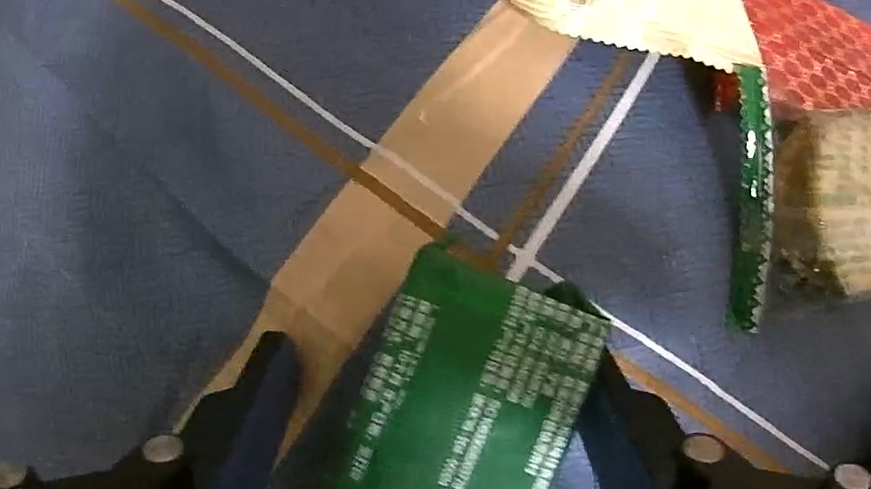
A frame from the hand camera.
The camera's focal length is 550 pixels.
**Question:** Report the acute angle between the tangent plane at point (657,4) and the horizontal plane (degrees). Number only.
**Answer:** 47

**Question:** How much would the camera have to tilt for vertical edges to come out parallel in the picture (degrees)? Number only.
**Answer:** 79

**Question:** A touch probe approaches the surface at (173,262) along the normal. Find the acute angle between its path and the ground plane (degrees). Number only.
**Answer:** 90

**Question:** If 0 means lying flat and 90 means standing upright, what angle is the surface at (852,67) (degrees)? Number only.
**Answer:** 4

